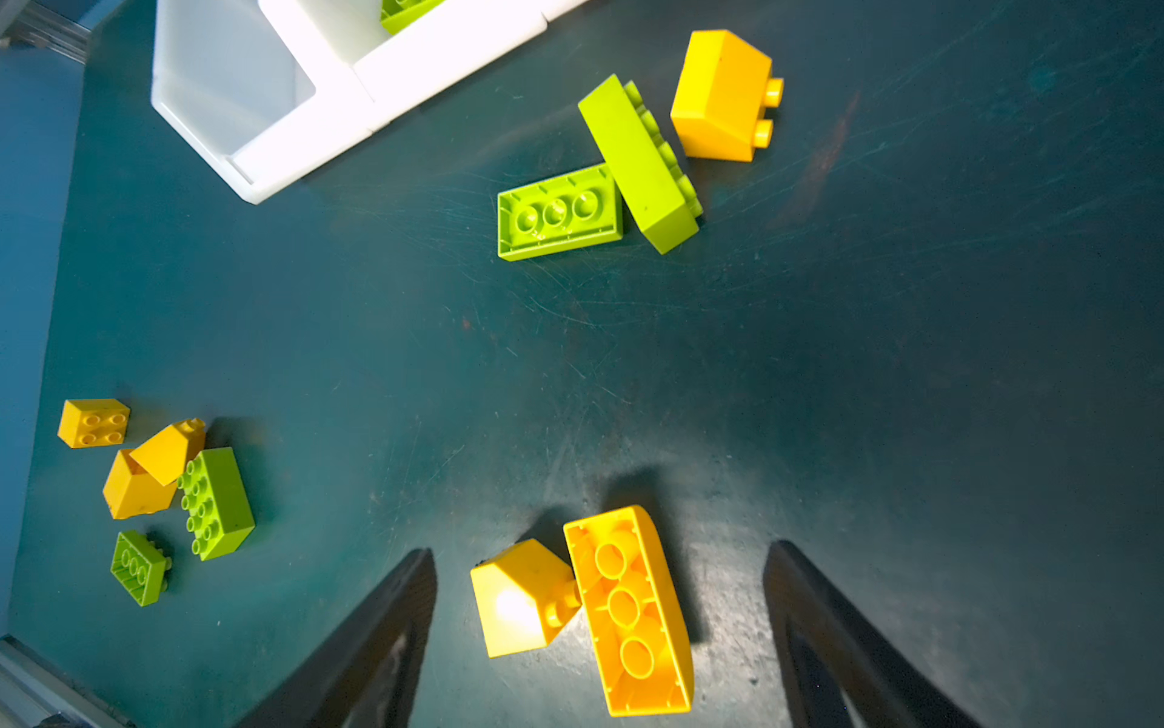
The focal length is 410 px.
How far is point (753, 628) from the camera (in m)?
0.156
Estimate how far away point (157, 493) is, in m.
0.329
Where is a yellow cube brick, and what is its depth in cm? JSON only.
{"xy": [135, 494], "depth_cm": 31.8}
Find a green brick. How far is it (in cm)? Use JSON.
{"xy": [656, 188], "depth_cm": 16.0}
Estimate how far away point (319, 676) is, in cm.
6.2
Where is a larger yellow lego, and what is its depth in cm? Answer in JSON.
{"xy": [616, 547], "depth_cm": 16.2}
